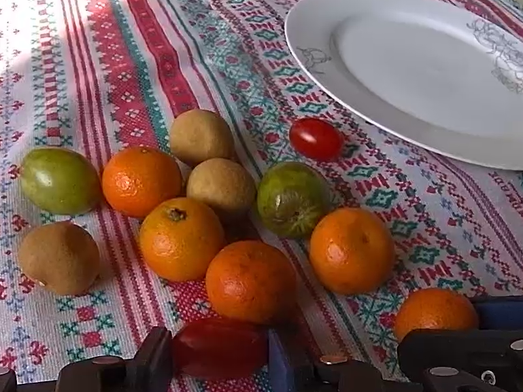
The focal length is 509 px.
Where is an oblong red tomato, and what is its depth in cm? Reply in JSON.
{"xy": [219, 348], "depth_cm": 15.6}
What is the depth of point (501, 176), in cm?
23.8
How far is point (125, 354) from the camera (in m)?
0.171
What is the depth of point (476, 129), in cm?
26.3
